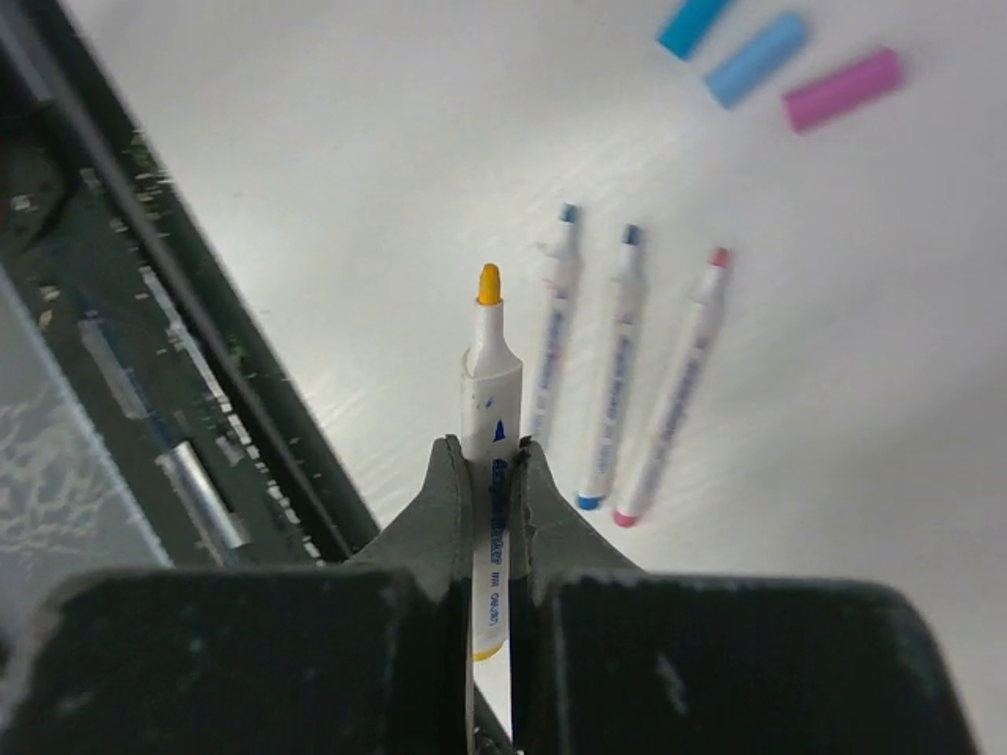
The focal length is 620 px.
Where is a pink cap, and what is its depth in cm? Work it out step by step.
Pixel: (872, 77)
Edge pixels: (835, 72), (852, 107)
Apparent span = sqrt((852 - 835)^2 + (107 - 72)^2) = 39 px
Physical span: about 1.2 cm
Distance = focal length * physical span / apparent span = 620 * 1.2 / 39 = 19.1 cm
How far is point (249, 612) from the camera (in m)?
0.033
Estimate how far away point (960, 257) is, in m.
0.185
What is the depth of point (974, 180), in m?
0.180
